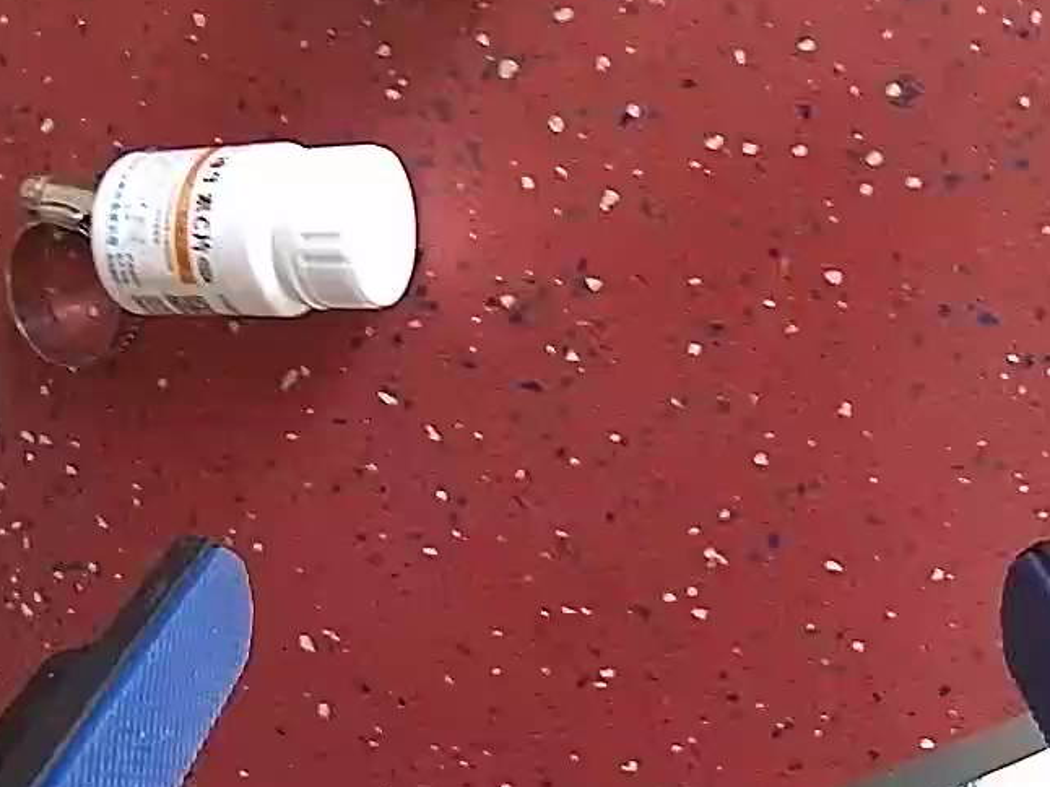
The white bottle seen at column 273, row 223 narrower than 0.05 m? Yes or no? yes
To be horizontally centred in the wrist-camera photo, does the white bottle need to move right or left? right
